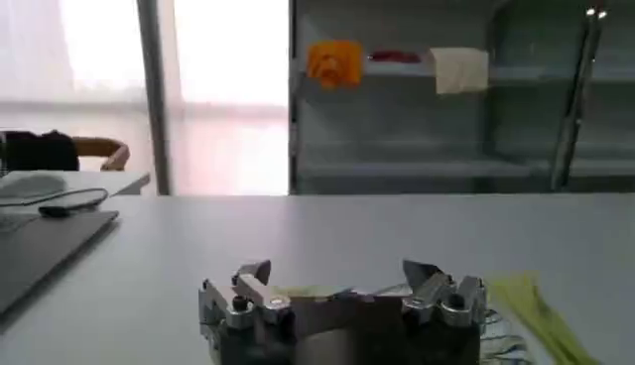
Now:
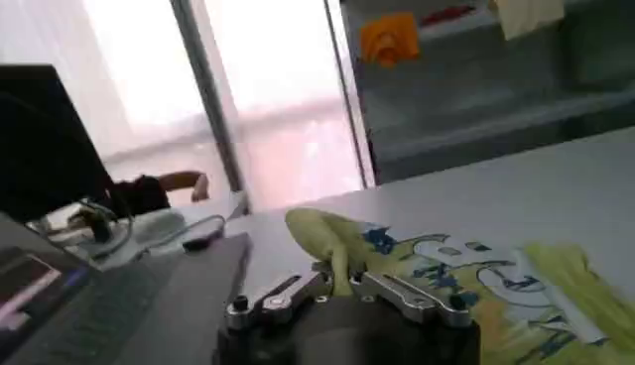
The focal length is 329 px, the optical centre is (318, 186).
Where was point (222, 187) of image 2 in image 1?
[144, 164]
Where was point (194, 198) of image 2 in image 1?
[105, 168]
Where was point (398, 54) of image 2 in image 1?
[340, 78]
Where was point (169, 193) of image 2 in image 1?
[80, 157]
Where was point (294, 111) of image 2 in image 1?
[238, 107]
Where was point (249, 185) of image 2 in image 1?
[175, 168]
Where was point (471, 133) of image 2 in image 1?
[391, 169]
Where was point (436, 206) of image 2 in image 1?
[310, 224]
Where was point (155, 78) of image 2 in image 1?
[96, 34]
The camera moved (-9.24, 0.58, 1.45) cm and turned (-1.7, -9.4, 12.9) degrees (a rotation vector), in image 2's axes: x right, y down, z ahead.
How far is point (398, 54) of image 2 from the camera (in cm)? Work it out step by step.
Same point in image 1: (340, 78)
Lens distortion: small
With the camera's turn undone = (340, 78) rotated by (1.7, 9.4, -12.9) degrees = (369, 57)
Disparity in x = 369 - 398 = -29 px
Pixels from centre = 369 - 318 = 51 px
Depth = (focal length · move right - pixels from centre · move ahead) / disparity = (329 · (-9.24) - 51 · 1.45) / (-29) = (-3039.96 - 73.95) / (-29) = -3113.91 / (-29) = 107.4 cm
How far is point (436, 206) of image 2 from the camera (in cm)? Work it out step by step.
Same point in image 1: (310, 224)
Lens distortion: small
With the camera's turn undone = (310, 224) rotated by (1.7, 9.4, -12.9) degrees = (371, 209)
Disparity in x = 371 - 436 = -65 px
Pixels from centre = 371 - 318 = 53 px
Depth = (focal length · move right - pixels from centre · move ahead) / disparity = (329 · (-9.24) - 53 · 1.45) / (-65) = (-3039.96 - 76.85) / (-65) = -3116.81 / (-65) = 48.0 cm
